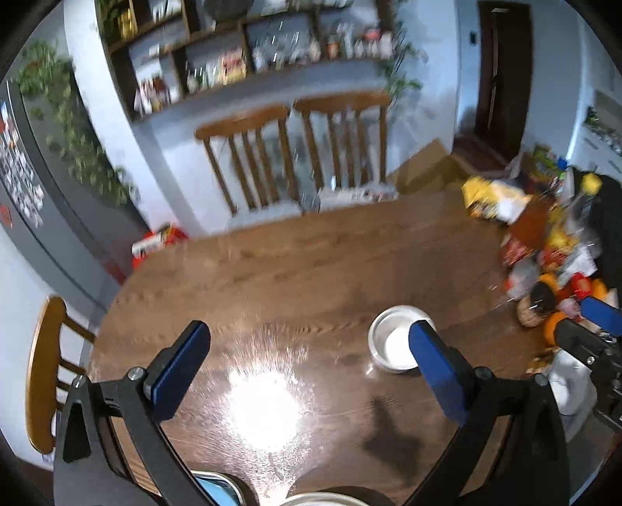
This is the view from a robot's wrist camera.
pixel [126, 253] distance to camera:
105.1 cm
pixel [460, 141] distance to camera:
237.6 cm
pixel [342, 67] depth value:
88.6 cm
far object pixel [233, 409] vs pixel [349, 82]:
pixel [349, 82]
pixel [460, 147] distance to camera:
226.7 cm
